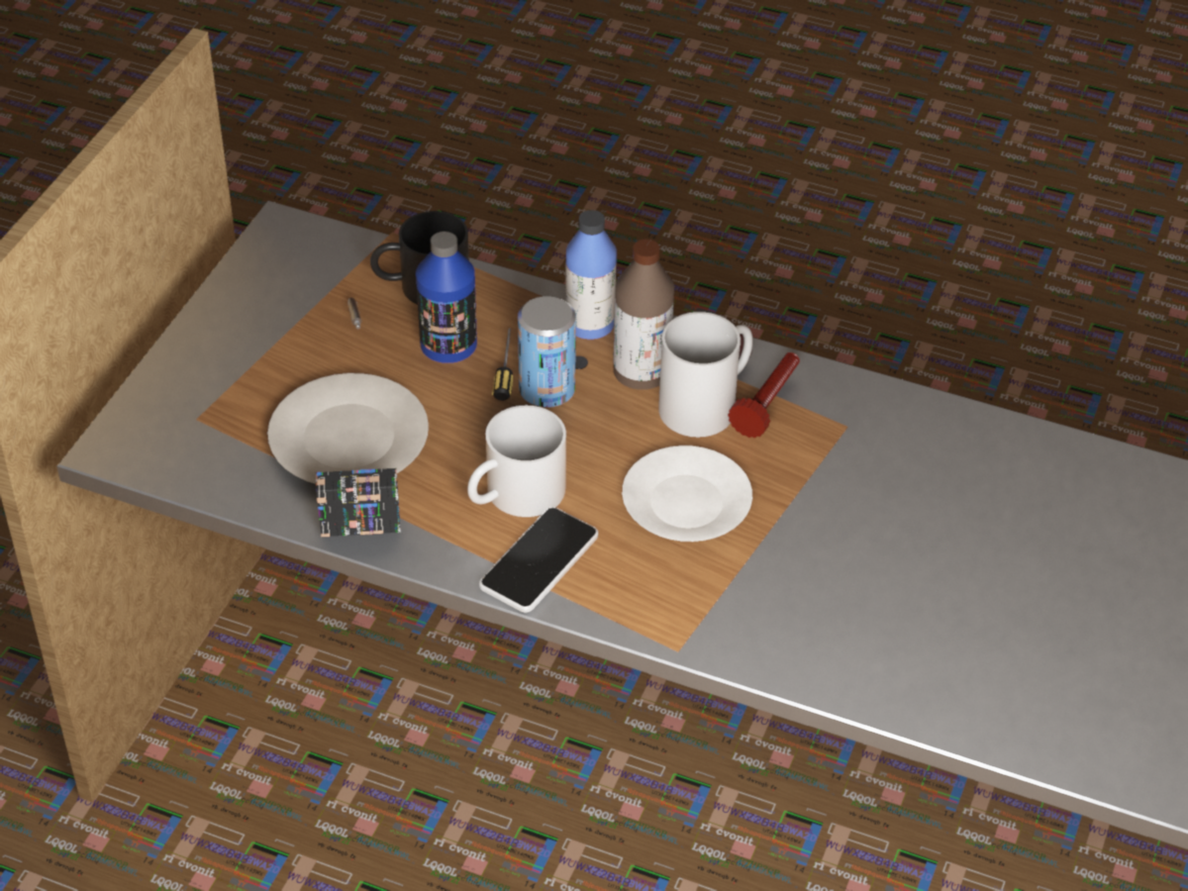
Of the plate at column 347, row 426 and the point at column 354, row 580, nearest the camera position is the plate at column 347, row 426.
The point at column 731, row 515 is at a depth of 2.5 meters.
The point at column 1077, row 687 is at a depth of 2.3 meters.
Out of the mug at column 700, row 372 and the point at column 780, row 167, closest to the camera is the mug at column 700, row 372.
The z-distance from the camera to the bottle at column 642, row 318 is 2.5 meters.
